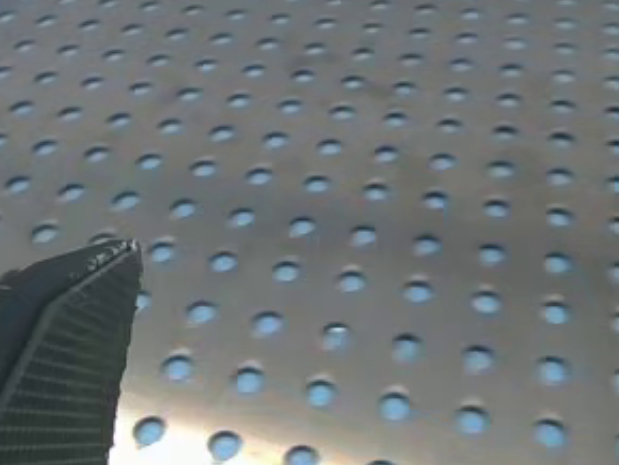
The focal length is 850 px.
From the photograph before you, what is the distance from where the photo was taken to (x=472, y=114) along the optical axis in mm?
258

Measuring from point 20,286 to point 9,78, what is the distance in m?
0.216

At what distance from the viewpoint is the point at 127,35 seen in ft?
0.968

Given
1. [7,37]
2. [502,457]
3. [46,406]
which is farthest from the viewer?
[7,37]

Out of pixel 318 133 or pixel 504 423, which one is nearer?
pixel 504 423

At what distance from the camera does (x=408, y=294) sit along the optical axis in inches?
8.31

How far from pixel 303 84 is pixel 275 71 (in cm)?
1.2

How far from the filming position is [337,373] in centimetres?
19.3

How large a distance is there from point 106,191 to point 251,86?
6.2cm

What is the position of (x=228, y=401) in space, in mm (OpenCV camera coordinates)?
(-18, 37, 189)

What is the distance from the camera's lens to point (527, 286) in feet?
0.684

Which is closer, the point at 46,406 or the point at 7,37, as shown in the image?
the point at 46,406

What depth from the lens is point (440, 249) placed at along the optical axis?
8.59 inches

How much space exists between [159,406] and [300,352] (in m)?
0.034

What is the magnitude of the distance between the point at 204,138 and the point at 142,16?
3.01 inches

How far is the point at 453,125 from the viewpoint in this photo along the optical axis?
25.8cm

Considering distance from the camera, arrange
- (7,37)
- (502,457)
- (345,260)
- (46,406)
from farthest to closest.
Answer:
(7,37) > (345,260) > (502,457) > (46,406)

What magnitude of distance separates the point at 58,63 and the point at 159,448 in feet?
0.507

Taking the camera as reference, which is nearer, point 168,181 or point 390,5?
point 168,181

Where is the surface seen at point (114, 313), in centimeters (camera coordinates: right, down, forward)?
(-2.1, 0.9, 9.5)

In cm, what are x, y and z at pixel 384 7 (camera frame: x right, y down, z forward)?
(2.7, -8.2, 30.4)

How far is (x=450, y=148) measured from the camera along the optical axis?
0.810 ft

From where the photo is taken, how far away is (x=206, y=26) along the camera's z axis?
0.978ft
